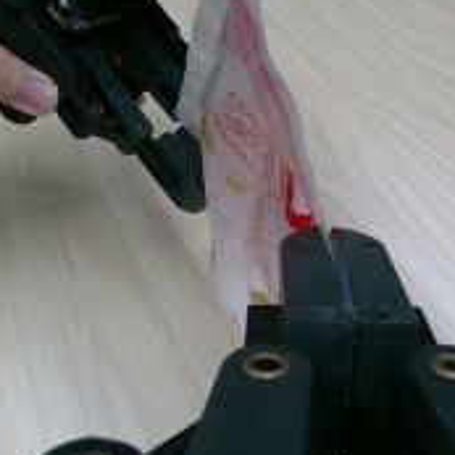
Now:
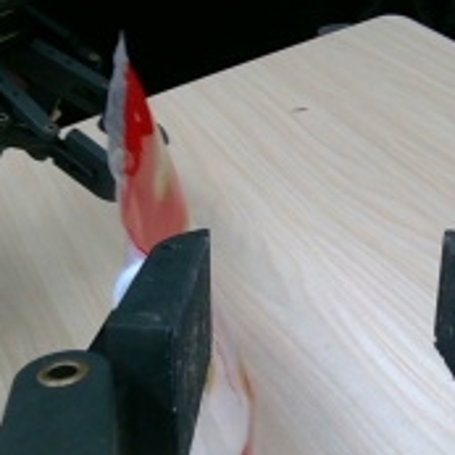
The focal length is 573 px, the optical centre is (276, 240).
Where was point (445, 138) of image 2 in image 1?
out of view
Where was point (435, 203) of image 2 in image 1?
out of view
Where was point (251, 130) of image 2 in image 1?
[308, 0]
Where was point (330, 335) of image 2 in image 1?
[388, 213]
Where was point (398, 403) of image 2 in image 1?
out of view
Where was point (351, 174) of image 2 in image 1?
[419, 44]
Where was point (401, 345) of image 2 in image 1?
out of view
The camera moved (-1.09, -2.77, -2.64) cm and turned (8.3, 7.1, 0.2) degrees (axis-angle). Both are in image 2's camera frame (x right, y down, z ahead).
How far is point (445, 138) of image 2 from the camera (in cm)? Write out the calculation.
Match in image 1: out of view, so can't triangulate
Depth ≈ 50.2 cm
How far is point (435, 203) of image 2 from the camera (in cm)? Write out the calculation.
Match in image 1: out of view, so can't triangulate
Depth ≈ 44.4 cm
